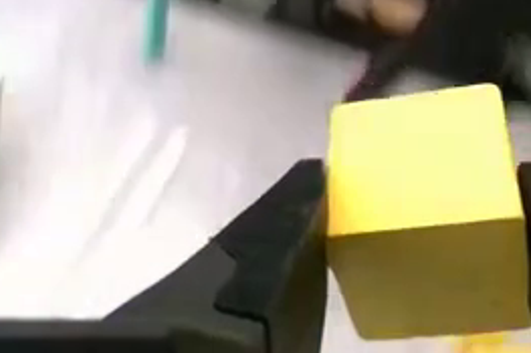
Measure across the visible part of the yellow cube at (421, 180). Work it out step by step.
True size ≈ 4.1 cm
Edge pixels: (415, 93), (434, 335)
Size in the image = √((434 - 415)² + (335 - 93)²) = 243 px
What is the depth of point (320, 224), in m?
0.086
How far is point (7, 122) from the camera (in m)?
0.492
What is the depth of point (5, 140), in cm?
47.8
